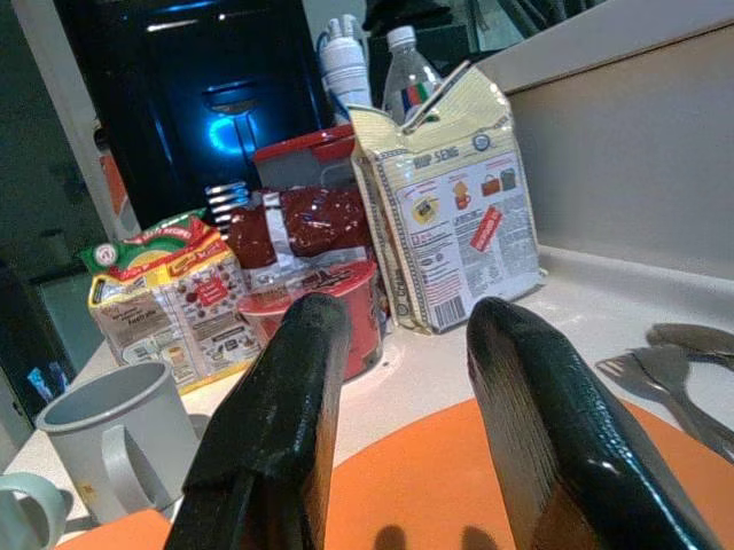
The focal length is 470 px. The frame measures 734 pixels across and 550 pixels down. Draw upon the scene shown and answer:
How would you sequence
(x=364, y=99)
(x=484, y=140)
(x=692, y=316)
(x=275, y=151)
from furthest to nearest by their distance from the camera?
(x=364, y=99), (x=275, y=151), (x=484, y=140), (x=692, y=316)

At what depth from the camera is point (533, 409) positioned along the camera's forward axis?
0.07 m

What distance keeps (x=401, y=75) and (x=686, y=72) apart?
0.893 feet

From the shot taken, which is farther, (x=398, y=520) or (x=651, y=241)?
(x=651, y=241)

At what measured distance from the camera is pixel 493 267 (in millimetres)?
445

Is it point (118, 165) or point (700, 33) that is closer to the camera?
point (700, 33)

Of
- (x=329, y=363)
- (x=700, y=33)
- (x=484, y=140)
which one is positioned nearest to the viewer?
(x=329, y=363)

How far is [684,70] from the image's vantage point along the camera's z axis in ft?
0.98

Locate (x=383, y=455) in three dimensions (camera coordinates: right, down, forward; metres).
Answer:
(0.007, 0.105, 0.273)

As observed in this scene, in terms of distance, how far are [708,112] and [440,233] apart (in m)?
0.21

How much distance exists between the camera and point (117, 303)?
43.1 cm

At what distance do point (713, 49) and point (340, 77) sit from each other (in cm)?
44.2

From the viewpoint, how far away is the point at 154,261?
0.48 meters

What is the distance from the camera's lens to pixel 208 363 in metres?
0.47

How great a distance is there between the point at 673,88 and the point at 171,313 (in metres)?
0.45

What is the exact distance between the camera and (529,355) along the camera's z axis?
7.2cm

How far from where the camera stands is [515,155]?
431mm

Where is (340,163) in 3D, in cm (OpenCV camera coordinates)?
(-3.6, -12.8, 52.7)

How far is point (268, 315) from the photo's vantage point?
1.237 feet

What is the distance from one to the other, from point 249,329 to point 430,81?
0.32 metres

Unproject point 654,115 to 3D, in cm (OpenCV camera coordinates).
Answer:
(20.2, -11.6, 33.0)

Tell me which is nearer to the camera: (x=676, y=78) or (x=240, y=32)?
(x=676, y=78)

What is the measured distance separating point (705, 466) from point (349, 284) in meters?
0.26
